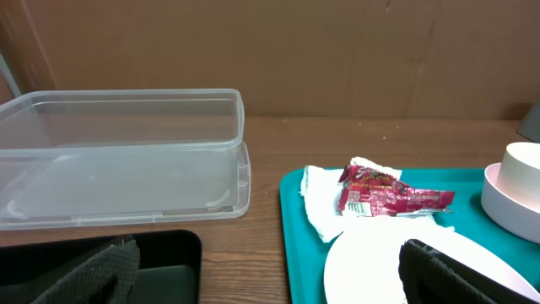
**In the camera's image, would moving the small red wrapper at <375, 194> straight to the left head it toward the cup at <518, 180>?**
No.

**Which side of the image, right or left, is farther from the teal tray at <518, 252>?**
Left.

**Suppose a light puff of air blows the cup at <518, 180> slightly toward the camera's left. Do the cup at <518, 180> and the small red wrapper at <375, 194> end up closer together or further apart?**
Closer together.

